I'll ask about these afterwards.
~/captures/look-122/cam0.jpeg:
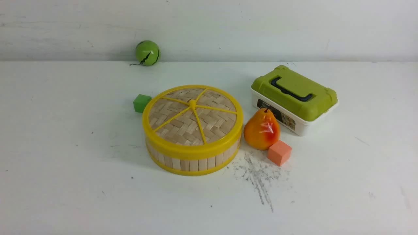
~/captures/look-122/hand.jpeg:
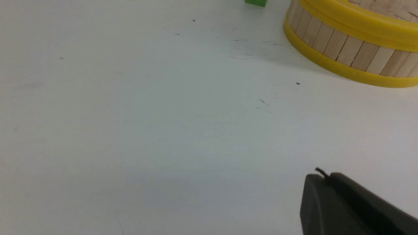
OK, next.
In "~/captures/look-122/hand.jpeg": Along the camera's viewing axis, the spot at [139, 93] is 299 mm out.
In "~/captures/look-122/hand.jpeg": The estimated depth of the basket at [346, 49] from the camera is 357 mm.
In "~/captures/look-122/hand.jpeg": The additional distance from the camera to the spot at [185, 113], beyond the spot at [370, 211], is 198 mm.
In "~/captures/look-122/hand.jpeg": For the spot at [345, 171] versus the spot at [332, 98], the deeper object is the spot at [332, 98].
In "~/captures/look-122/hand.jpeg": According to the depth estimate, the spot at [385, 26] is 321 mm from the camera.
